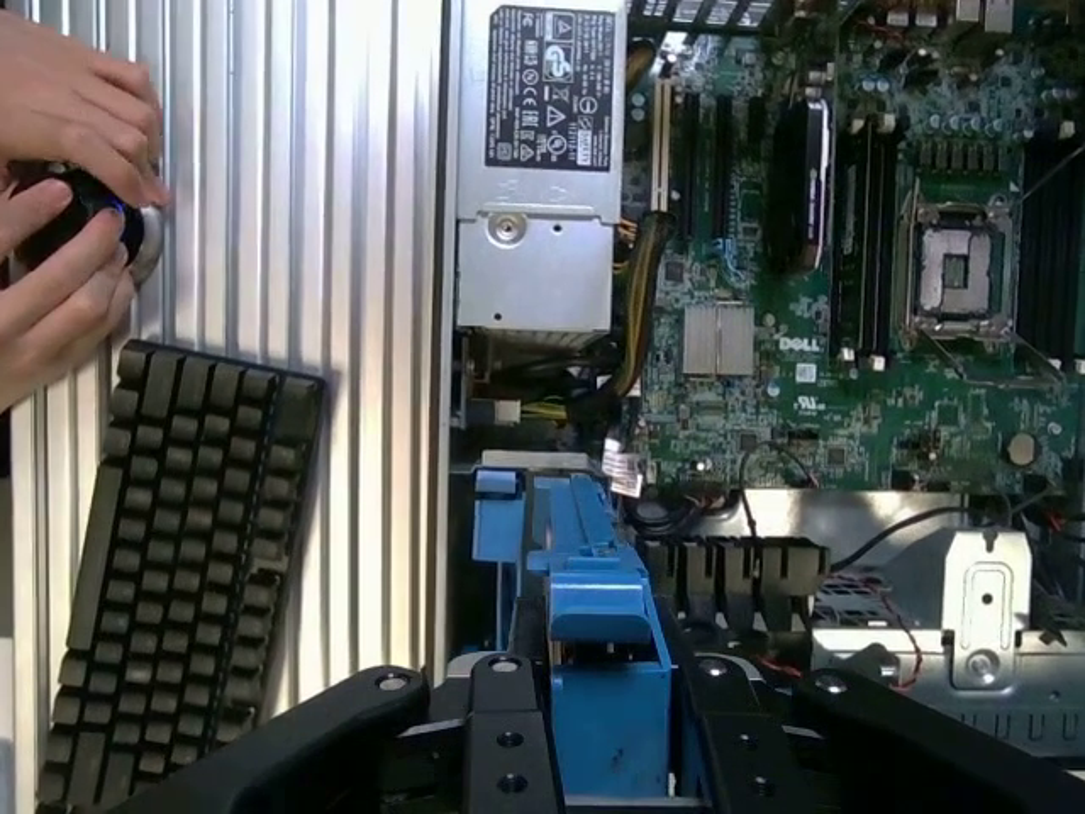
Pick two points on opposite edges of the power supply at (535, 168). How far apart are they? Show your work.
True size ≈ 6.6 cm
Opposite edges: (456, 166), (620, 172)
Apparent size = sqrt((620 - 456)^2 + (172 - 166)^2) = 164 px
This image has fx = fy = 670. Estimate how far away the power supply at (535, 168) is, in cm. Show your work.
Depth = focal length * true size / apparent size = 670 * 6.6 / 164 = 27.0 cm
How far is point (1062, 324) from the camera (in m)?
0.428
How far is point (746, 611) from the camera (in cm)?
35.1
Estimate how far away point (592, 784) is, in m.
0.111
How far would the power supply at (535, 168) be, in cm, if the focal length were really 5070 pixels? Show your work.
Depth = focal length * true size / apparent size = 5070 * 6.6 / 164 = 204.0 cm
